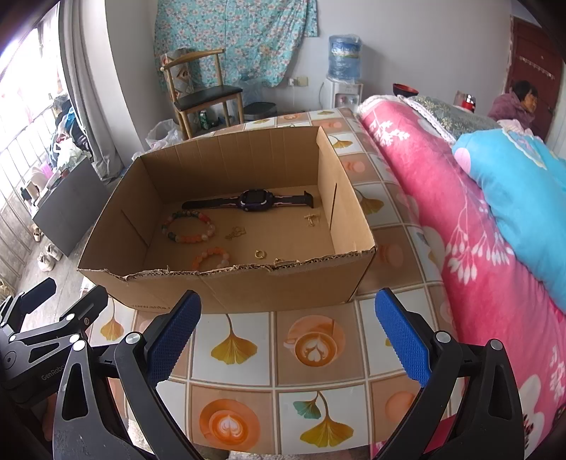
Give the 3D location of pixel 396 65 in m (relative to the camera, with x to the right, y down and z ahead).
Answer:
(0.933, -1.458, 1.302)

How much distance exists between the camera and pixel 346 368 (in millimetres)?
192

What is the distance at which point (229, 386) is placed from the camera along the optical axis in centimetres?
18.3

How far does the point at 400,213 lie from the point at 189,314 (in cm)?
31.9

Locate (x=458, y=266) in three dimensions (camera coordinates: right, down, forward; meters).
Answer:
(0.252, 0.051, 0.250)

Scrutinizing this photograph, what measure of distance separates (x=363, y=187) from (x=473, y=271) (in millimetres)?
230

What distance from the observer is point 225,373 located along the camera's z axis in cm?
19.2

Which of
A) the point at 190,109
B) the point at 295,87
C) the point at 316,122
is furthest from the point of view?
the point at 295,87

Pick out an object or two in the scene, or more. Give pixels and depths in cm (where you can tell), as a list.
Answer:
- open cardboard box (247,286): 17.5 cm
- small orange bead bracelet (210,258)
- large multicolour bead bracelet (187,226)
- table (311,346): 21.0 cm
- pink quilt (460,219): 27.6 cm
- gold ring (259,253)

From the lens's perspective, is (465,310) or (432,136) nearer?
(465,310)

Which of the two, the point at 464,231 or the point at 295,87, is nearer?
the point at 464,231

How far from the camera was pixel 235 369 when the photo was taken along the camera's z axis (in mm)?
196

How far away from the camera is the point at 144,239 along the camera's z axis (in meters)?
0.287

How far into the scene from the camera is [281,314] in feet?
0.775

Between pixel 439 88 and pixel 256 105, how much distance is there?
176.4 cm

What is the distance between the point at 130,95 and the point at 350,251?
5.700 ft

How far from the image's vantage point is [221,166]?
1.058 ft

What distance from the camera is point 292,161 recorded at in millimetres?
327
